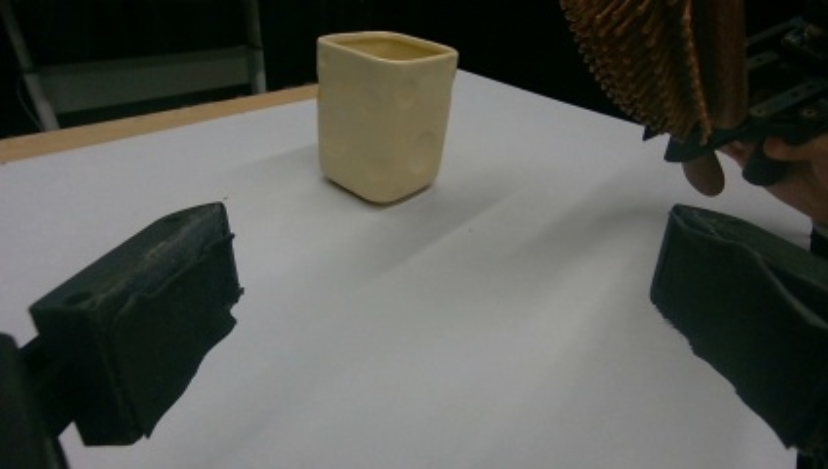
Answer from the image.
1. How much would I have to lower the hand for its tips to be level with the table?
Roughly 11.8 centimeters.
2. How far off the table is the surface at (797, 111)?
Roughly 12.1 centimeters.
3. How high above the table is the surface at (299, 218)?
Roughly 0.0 centimeters.
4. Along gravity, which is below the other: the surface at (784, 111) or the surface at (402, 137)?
The surface at (402, 137).
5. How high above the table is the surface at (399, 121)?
Roughly 7.2 centimeters.
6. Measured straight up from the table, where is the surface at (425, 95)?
Roughly 8.7 centimeters.
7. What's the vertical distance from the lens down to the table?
Roughly 17.5 centimeters.
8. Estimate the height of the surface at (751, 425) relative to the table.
Roughly 0.0 centimeters.
